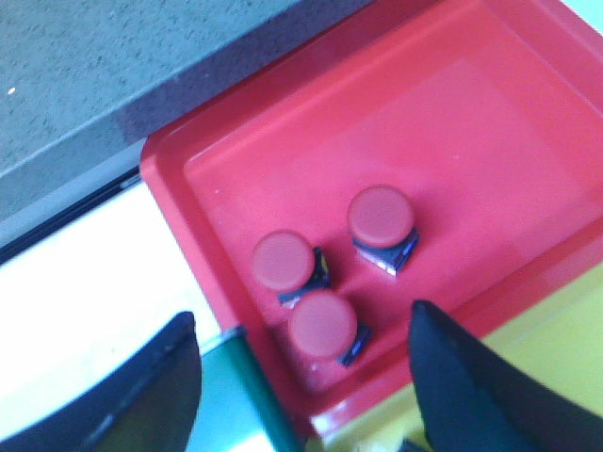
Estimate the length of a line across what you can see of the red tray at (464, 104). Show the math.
Actual size ≈ 24.0 cm
Endpoints: (323, 35), (497, 325)
Size in the image = √((497 − 323)² + (325 − 35)²) = 338 px
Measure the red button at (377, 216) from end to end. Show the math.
Actual size ≈ 3.7 cm
Endpoints: (348, 216), (414, 216)
Size in the image = 414 − 348 = 66 px
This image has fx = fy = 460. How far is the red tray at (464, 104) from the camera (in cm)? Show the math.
Distance from the camera = focal length × actual size / size in the image = 460 × 24.0 / 338 = 32.7 cm
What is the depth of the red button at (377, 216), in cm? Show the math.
Distance from the camera = focal length × actual size / size in the image = 460 × 3.7 / 66 = 25.8 cm
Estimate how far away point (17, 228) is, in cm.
36.5
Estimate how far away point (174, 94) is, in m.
0.31
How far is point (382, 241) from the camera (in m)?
0.26
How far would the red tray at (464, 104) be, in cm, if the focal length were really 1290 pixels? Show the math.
Distance from the camera = focal length × actual size / size in the image = 1290 × 24.0 / 338 = 91.6 cm
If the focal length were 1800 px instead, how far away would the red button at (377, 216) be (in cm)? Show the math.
Distance from the camera = focal length × actual size / size in the image = 1800 × 3.7 / 66 = 100.9 cm
